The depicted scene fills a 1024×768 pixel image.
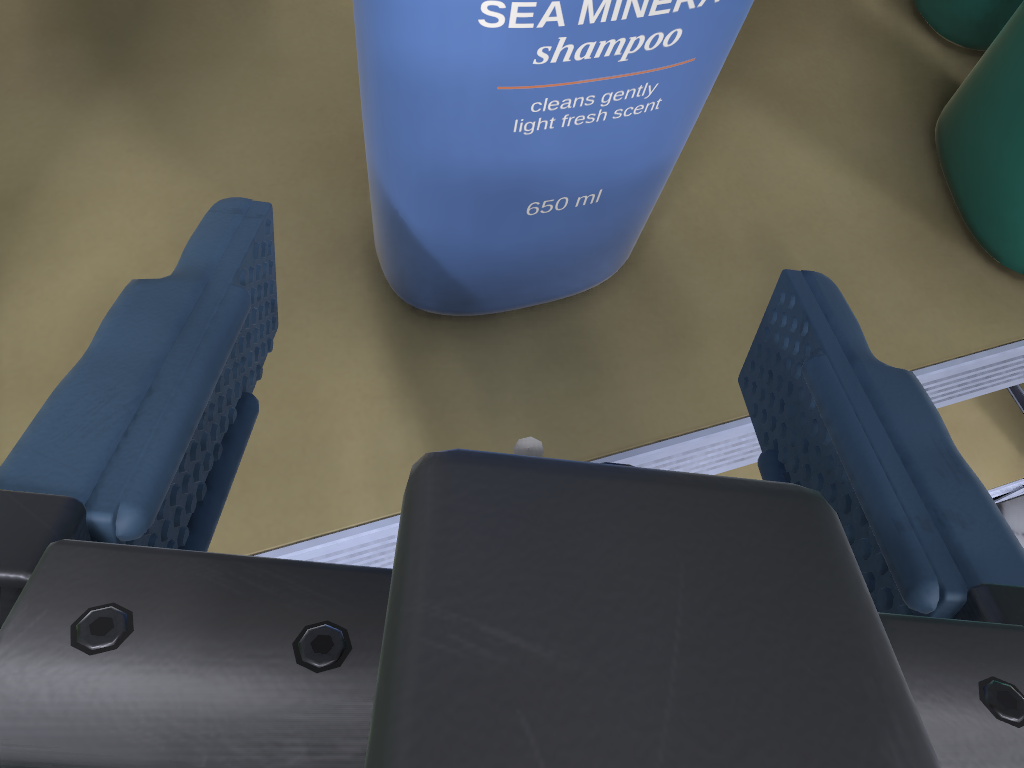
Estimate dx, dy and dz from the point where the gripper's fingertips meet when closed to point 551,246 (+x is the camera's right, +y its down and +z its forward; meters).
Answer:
(0.008, -0.020, 0.062)

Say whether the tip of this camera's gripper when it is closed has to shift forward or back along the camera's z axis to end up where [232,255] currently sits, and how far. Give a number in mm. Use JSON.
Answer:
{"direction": "back", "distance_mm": 29}

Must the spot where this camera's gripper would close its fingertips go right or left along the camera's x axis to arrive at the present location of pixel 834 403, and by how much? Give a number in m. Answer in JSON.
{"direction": "right", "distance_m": 0.047}

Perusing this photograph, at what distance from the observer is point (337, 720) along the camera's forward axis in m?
0.062

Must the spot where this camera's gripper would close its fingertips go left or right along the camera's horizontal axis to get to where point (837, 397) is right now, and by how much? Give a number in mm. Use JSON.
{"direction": "right", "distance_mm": 48}

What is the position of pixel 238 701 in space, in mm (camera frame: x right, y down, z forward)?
(-21, 25, 62)

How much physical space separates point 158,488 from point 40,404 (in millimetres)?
150

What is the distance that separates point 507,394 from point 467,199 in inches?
2.54

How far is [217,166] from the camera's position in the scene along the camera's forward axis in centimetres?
25.9

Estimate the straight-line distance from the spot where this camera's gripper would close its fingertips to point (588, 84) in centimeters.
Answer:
4.8

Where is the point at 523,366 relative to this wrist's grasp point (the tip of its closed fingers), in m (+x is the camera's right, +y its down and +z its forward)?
(0.001, 0.012, 0.083)

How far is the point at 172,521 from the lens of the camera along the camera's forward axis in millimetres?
105

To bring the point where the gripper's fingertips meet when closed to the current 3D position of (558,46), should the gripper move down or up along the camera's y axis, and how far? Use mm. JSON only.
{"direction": "up", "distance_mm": 48}

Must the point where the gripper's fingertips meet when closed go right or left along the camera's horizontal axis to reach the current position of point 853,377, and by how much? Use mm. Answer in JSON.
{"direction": "right", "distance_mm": 52}

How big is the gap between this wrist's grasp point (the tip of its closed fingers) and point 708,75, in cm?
7.3

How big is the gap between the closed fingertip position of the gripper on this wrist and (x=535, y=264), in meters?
0.069

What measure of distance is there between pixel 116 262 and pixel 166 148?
46 mm

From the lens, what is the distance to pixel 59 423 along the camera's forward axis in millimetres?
95

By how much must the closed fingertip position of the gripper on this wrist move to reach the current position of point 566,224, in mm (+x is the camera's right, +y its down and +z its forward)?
(12, -25, 54)

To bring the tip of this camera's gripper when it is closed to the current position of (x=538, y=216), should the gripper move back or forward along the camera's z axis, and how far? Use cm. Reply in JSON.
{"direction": "forward", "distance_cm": 4.7}
